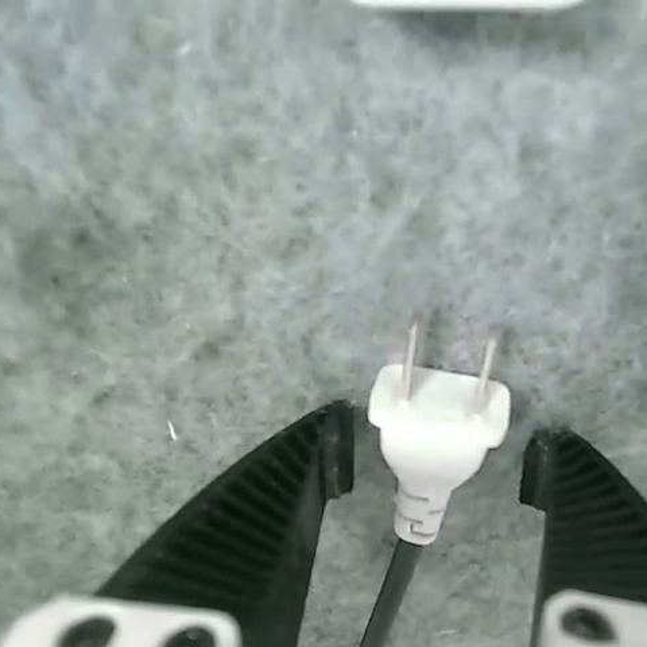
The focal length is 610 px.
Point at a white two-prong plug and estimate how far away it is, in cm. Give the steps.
Position in the image: (438, 418)
Edge pixels: (373, 388), (482, 463)
Apparent size = sqrt((482 - 373)^2 + (463 - 388)^2) = 132 px
Actual size ≈ 2.5 cm
Distance from the camera = focal length * actual size / apparent size = 610 * 2.5 / 132 = 11.6 cm
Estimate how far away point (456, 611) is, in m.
0.141
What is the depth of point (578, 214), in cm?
9.9
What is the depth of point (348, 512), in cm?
12.9
